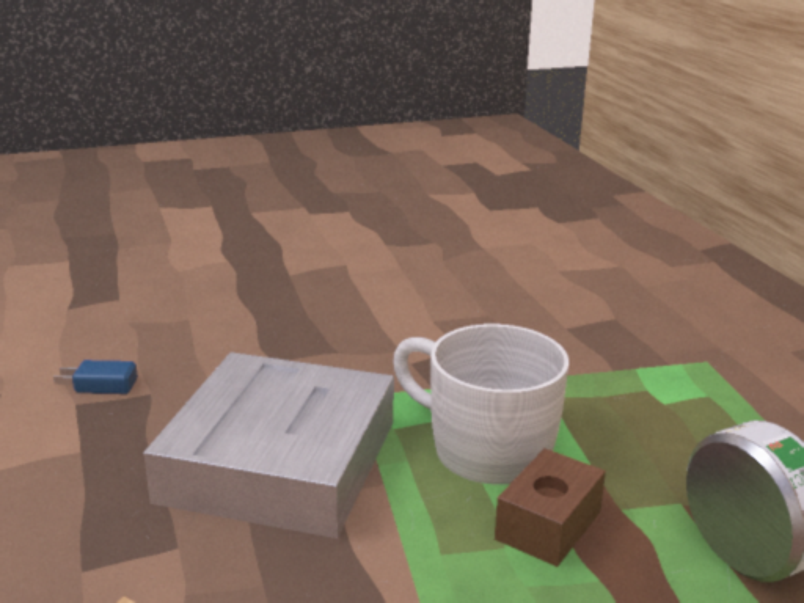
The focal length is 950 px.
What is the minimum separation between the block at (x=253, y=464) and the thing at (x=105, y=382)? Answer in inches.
Around 3.0 in
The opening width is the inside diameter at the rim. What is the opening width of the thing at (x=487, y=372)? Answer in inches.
Around 3.3 in
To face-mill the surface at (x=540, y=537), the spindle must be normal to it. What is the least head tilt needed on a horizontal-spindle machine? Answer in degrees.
Around 0°
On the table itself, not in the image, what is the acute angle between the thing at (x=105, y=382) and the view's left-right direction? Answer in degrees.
Around 2°
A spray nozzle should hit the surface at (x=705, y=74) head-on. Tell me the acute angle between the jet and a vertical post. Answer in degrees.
Around 90°
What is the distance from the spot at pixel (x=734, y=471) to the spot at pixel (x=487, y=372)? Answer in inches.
Around 7.7 in
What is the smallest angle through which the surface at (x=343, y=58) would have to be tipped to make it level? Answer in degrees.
Around 90°
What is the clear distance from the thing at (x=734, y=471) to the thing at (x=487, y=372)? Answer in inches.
Around 3.4 in
